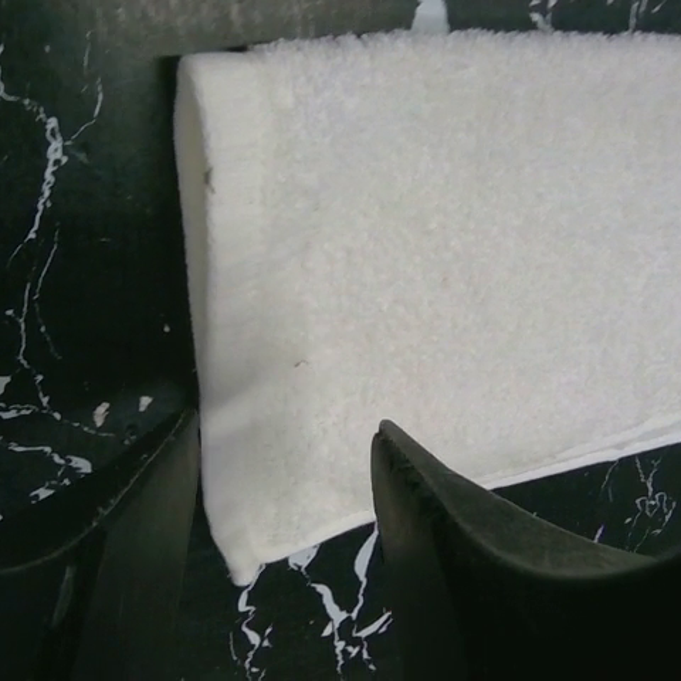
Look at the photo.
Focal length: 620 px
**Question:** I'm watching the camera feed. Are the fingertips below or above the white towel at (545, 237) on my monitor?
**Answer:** below

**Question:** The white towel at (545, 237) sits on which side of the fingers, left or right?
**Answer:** right

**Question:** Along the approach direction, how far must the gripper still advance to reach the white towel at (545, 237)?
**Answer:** 7 cm

